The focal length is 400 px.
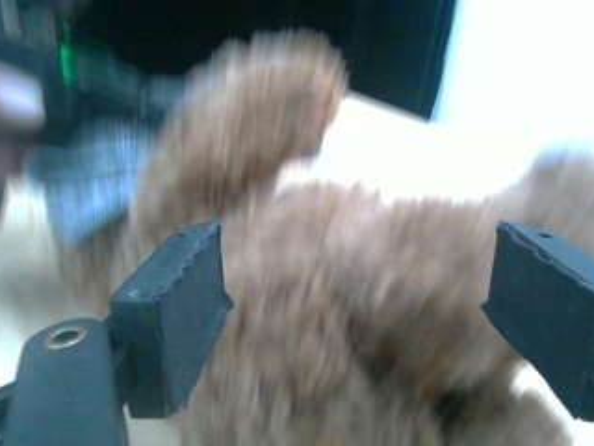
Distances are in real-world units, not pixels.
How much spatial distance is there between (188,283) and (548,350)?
0.072 m

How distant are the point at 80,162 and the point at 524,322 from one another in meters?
0.213

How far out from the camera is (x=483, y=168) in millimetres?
468

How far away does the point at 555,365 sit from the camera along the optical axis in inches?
2.92

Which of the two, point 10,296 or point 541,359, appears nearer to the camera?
point 541,359

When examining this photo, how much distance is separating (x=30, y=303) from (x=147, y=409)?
9.47 inches

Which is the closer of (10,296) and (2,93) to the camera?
(2,93)

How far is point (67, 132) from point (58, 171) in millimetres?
21

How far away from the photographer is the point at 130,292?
0.069 m

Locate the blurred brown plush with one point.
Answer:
(357, 307)

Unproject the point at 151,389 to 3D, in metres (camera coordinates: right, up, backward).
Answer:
(-0.025, -0.028, -0.070)

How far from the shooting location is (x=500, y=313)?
95mm

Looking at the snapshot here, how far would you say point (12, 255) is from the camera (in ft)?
0.994

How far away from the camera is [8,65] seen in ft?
0.657

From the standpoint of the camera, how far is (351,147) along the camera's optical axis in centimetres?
49.9

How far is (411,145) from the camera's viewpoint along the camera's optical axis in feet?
1.697

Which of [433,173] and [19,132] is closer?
[19,132]

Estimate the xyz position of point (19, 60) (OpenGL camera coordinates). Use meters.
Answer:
(-0.133, 0.078, -0.202)
